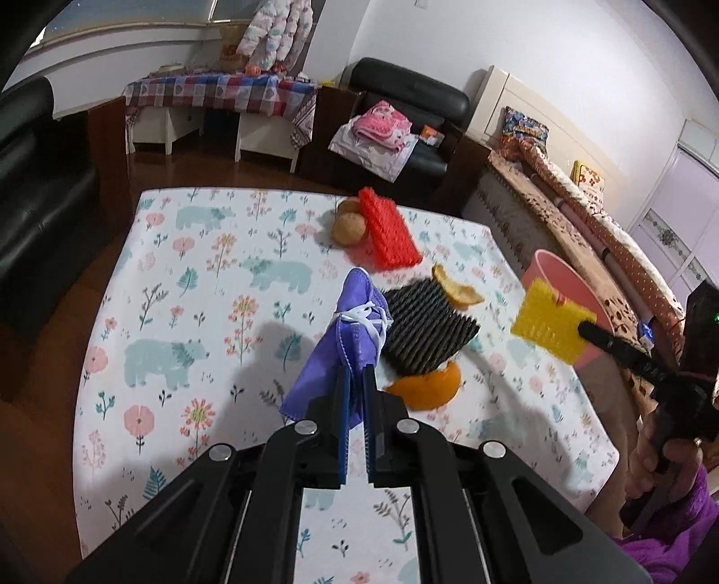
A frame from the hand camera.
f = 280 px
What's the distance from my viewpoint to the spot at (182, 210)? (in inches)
Approximately 9.8 in
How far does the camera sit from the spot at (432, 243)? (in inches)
Approximately 14.1 in
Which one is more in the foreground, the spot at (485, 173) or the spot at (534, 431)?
The spot at (534, 431)
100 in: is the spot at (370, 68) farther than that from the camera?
No
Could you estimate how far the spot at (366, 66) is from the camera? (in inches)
Approximately 51.1 in
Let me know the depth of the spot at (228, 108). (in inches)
Approximately 42.7 in
